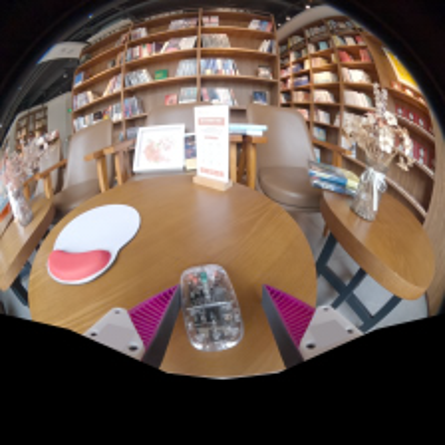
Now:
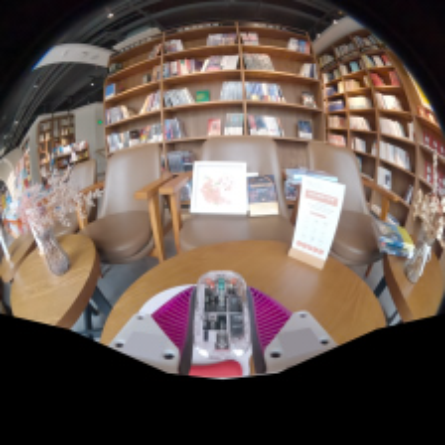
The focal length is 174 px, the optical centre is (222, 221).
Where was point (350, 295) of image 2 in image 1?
[252, 210]
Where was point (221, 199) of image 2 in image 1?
[161, 158]
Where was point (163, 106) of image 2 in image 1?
[124, 86]
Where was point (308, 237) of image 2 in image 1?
[208, 161]
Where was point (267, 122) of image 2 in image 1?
[220, 93]
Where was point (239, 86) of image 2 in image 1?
[195, 63]
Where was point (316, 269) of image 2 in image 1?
[220, 191]
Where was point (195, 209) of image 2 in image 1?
[137, 168]
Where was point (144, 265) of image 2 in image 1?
hidden
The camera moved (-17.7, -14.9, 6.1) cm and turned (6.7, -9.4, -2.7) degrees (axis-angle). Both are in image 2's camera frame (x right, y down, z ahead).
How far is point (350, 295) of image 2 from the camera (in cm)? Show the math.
Match in image 1: (252, 210)
Lens distortion: too large to triangulate
Estimated depth ~ 29.5 cm
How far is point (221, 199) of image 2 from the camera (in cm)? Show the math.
Match in image 1: (161, 158)
Lens distortion: too large to triangulate
Estimated depth ~ 92.7 cm
